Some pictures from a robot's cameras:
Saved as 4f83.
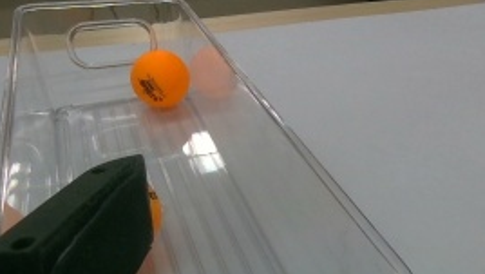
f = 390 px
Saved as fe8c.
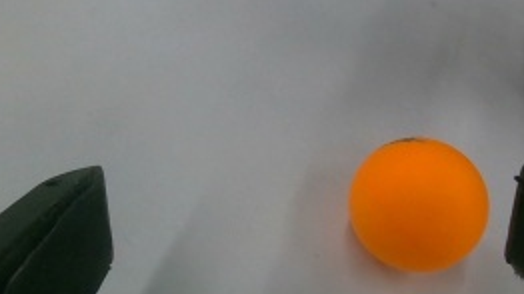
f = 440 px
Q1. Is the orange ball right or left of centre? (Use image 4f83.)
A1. Left

